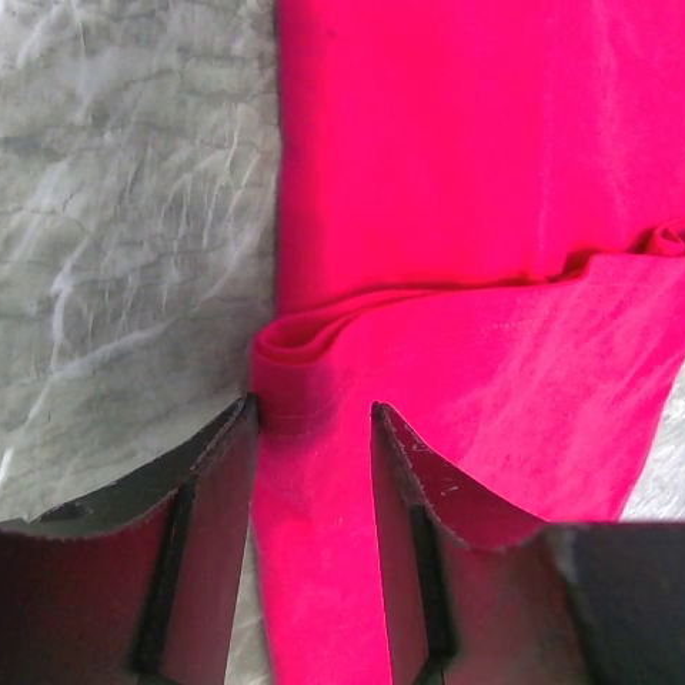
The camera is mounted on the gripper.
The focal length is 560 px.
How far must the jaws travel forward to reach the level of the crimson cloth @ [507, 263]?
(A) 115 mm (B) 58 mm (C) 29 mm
B
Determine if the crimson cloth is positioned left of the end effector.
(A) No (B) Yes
A
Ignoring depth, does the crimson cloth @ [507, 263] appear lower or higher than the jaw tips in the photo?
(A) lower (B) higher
B
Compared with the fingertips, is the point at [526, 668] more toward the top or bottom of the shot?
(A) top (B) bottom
B
